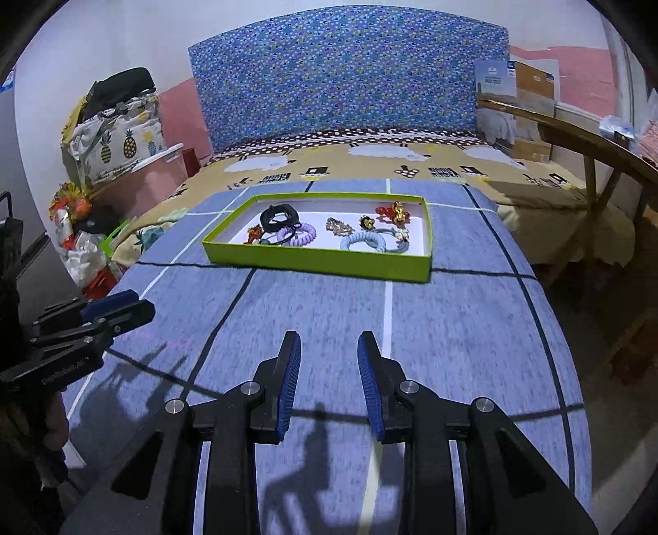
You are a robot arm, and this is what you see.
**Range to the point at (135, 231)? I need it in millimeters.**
684

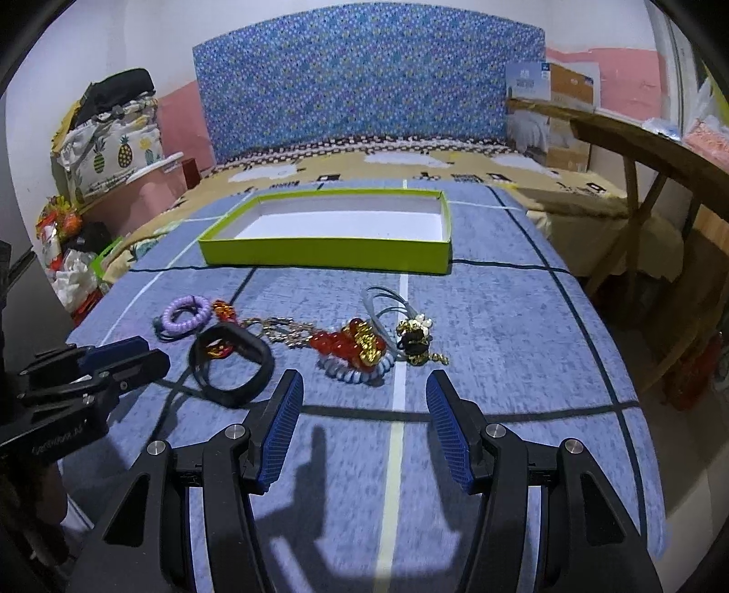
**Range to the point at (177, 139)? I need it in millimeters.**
1193

